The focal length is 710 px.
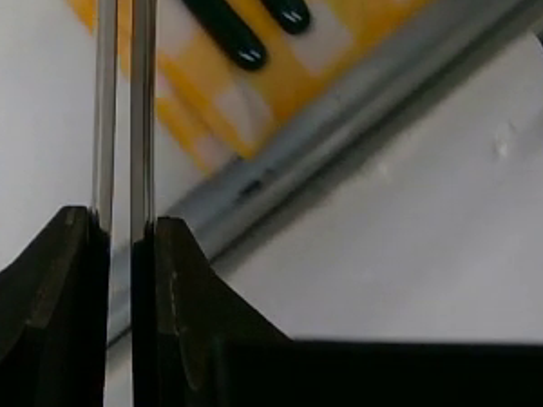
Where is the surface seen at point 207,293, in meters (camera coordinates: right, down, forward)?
(-0.009, 0.013, 0.100)

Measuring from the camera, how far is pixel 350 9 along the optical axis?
1.035 ft

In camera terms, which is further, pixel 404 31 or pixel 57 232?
pixel 404 31

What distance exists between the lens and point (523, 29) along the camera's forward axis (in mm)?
355

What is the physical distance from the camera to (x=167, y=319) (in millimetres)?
89

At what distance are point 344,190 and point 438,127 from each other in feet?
0.18

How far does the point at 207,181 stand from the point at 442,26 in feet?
0.44

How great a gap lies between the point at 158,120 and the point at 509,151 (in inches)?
6.96

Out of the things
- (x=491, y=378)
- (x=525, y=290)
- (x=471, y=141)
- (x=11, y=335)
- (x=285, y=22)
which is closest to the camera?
(x=491, y=378)

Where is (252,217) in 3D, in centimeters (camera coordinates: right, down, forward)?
(-1.0, 0.7, 34.2)

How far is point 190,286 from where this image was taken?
0.334 ft

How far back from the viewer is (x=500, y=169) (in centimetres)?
37.3

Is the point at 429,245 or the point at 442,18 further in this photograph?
the point at 429,245

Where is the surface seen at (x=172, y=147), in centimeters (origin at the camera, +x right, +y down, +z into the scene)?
(-4.4, -2.5, 31.3)

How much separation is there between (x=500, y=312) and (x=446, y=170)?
90mm

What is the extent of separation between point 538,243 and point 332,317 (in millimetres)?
117

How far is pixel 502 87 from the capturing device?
358mm

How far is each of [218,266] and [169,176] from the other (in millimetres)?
50

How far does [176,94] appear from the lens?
11.81 inches

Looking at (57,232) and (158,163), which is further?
(158,163)

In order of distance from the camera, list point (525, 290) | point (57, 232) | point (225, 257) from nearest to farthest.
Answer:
point (57, 232), point (225, 257), point (525, 290)

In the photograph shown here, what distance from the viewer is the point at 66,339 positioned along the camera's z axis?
0.10 metres

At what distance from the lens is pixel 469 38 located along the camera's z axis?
0.35m
